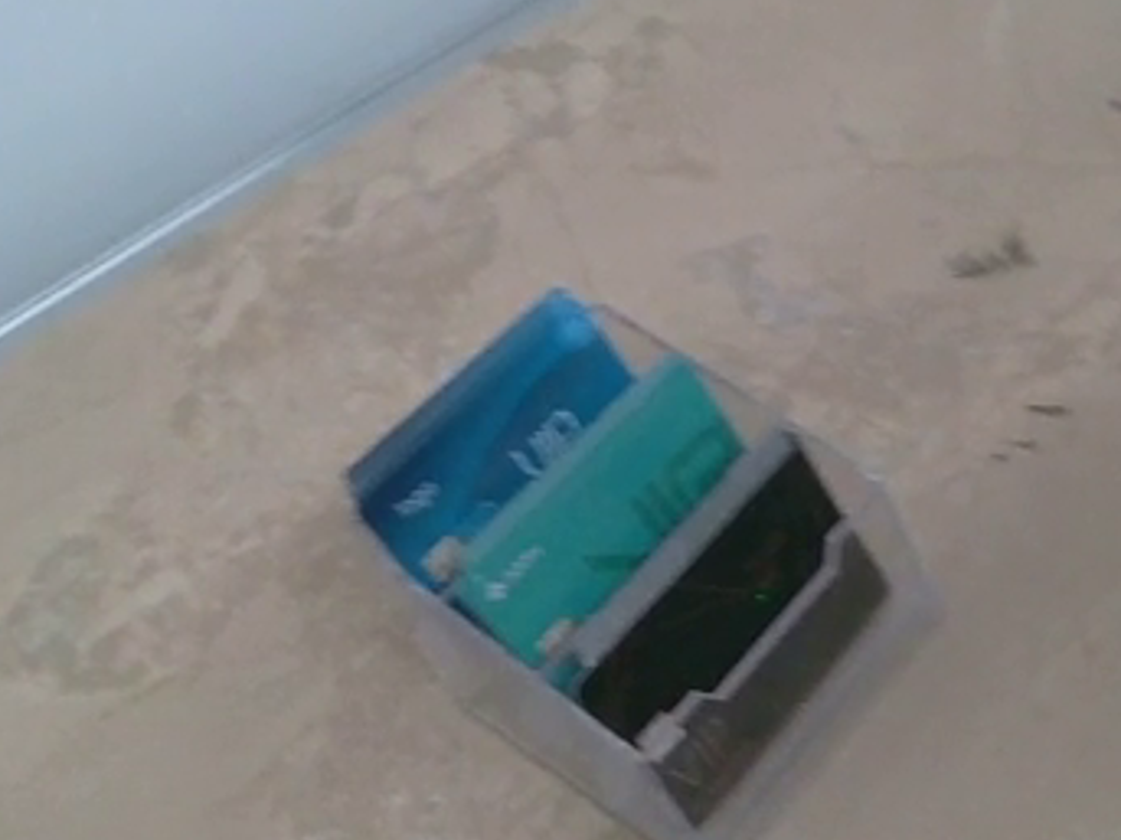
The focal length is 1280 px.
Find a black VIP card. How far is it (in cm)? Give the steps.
Location: (776, 596)
Endpoints: (645, 746), (847, 523)
Span in pixels = sqrt((847 - 645)^2 + (746 - 523)^2) = 301 px
Real span: about 7.9 cm
Distance = focal length * real span / span in pixels = 1280 * 7.9 / 301 = 33.6 cm
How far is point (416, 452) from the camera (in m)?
0.33
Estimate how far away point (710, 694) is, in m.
0.31
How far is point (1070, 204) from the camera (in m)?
0.46
